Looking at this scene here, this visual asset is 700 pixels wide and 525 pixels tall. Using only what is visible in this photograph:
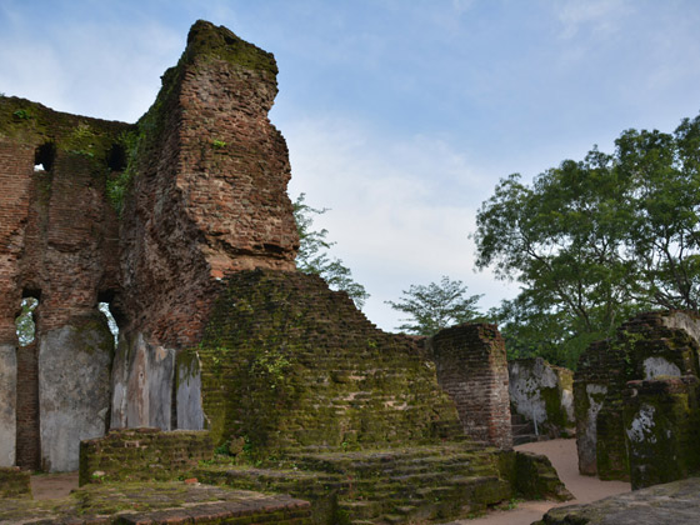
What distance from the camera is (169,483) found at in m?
6.60

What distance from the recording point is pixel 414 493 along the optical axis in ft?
21.9

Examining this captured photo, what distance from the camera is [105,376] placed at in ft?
43.7

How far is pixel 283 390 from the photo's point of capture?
8.51 m

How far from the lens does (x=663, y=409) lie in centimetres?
609

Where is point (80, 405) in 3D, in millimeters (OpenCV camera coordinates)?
(-5536, 2941, 12930)

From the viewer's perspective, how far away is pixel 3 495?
231 inches

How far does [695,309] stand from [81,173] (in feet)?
56.9

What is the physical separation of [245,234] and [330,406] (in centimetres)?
420

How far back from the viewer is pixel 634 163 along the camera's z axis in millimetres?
22018

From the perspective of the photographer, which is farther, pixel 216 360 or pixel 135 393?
pixel 135 393

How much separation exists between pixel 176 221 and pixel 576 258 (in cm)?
1377

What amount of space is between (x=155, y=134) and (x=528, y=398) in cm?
1182

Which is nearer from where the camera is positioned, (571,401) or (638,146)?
(571,401)

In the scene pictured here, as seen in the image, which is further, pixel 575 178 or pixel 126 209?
pixel 575 178

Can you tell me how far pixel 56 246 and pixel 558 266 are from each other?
14726mm

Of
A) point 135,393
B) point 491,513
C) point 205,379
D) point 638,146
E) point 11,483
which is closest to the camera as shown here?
point 11,483

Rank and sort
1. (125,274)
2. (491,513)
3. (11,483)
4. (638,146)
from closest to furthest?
(11,483) → (491,513) → (125,274) → (638,146)

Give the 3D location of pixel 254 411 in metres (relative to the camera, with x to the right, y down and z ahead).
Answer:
(-1.31, 2.04, 8.59)

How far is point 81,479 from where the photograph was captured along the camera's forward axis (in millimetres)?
6876

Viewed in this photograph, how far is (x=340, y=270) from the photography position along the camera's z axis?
2492cm

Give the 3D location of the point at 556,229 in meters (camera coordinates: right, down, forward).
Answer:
(7.00, -1.12, 21.25)

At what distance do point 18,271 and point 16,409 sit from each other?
280 centimetres
